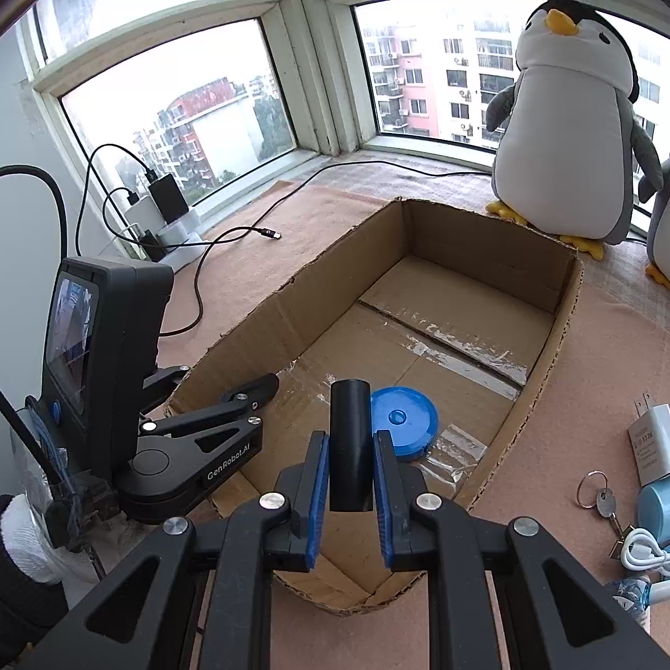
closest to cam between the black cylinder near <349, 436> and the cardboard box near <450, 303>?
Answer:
The black cylinder
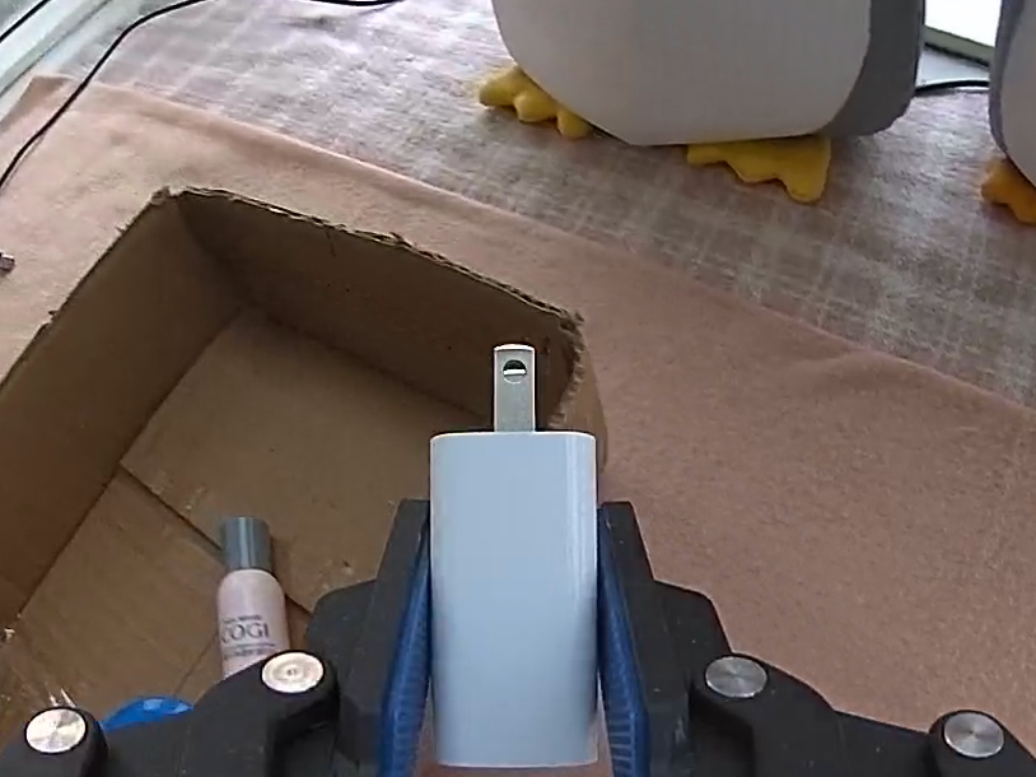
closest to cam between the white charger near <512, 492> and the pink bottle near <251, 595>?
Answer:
The white charger
